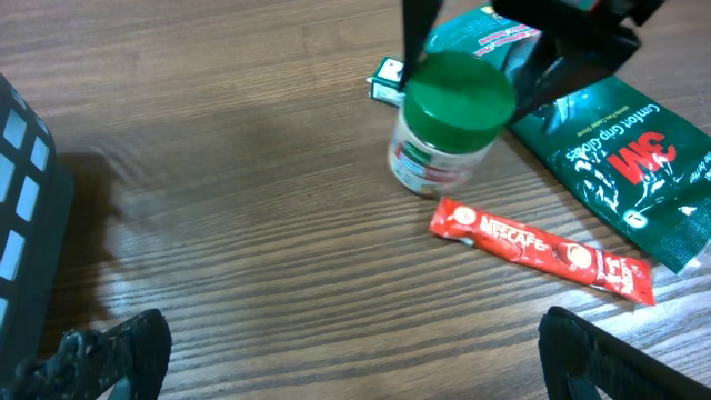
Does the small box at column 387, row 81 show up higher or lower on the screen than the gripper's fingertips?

Higher.

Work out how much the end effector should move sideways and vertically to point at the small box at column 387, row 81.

2.5 centimeters to the right, 2.8 centimeters up.

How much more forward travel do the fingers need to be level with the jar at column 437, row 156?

14.7 centimeters.

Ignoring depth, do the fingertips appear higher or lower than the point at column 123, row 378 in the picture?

Higher.

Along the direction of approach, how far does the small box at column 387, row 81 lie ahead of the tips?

24.9 centimeters.

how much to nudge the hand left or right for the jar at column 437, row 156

5.1 centimeters to the right.

